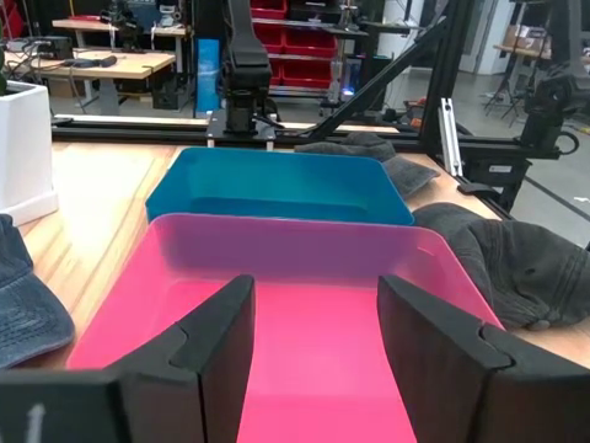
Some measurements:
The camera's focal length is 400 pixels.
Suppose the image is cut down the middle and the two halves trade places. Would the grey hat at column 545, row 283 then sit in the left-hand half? yes
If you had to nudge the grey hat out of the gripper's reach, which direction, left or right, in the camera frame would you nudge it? right
